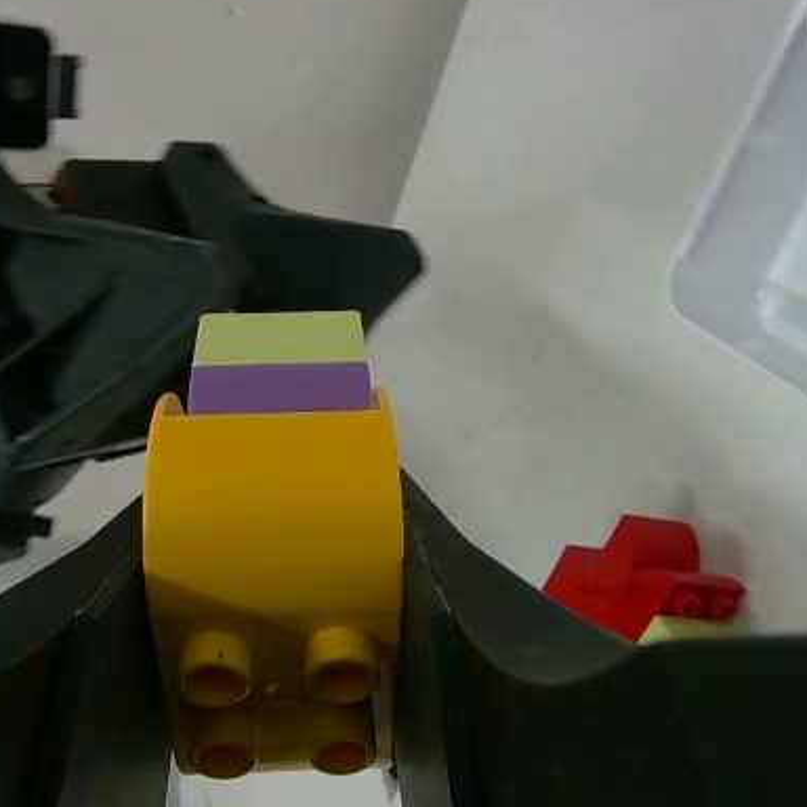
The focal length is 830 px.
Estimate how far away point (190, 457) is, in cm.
10.4
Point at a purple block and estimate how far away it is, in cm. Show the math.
Location: (328, 383)
Edge pixels: (189, 390), (368, 386)
Span in the image = sqrt((368 - 189)**2 + (390 - 386)**2) = 179 px
Real span ~ 2.5 cm
Depth = focal length * real span / span in the image = 830 * 2.5 / 179 = 11.6 cm
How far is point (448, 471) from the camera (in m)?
0.528
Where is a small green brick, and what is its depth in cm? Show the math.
Location: (232, 339)
Edge pixels: (198, 340), (362, 337)
Span in the image = sqrt((362 - 198)**2 + (340 - 337)**2) = 164 px
Real span ~ 2.6 cm
Depth = focal length * real span / span in the image = 830 * 2.6 / 164 = 13.2 cm
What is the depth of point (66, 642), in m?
0.076
